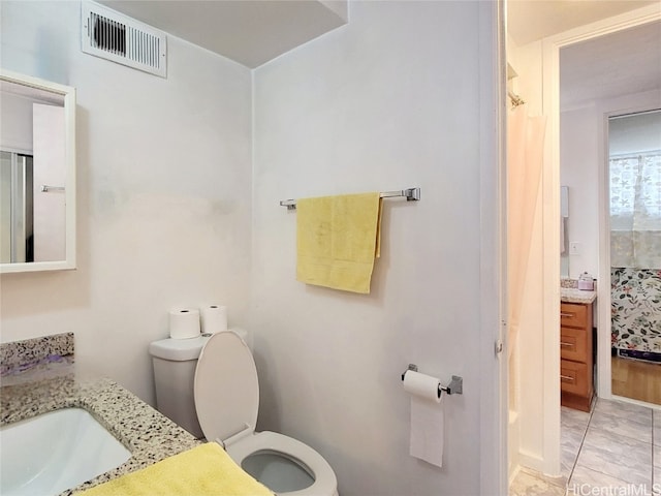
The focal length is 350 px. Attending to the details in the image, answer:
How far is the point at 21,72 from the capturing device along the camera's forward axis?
1211 millimetres

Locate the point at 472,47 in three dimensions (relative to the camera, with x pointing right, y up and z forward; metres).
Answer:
(0.48, 0.68, 1.20)

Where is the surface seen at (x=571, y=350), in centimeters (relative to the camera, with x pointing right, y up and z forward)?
(181, -77, 264)

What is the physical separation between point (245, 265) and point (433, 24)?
1.39 metres

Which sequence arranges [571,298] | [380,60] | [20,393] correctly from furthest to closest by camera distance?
[571,298] > [380,60] > [20,393]

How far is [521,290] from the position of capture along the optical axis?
73.4 inches

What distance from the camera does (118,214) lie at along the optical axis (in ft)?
4.75

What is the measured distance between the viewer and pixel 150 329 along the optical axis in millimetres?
1540

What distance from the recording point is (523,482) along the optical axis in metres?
1.88

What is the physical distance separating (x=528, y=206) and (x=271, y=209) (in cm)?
134

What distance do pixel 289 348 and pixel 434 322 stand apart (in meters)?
0.80

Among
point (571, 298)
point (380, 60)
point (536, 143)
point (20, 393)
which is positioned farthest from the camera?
point (571, 298)

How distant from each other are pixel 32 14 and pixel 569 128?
3.60 meters

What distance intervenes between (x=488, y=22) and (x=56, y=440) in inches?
71.8

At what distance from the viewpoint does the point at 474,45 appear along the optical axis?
1194 millimetres

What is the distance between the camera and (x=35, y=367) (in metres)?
1.23

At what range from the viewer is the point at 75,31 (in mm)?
1331

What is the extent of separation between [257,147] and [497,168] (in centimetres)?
124

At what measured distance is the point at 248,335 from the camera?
6.28ft

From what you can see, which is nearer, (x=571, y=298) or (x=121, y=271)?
(x=121, y=271)

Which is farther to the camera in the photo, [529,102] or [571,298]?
[571,298]

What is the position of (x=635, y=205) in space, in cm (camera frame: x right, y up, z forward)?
(251, 35, 289)

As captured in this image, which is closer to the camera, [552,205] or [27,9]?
[27,9]
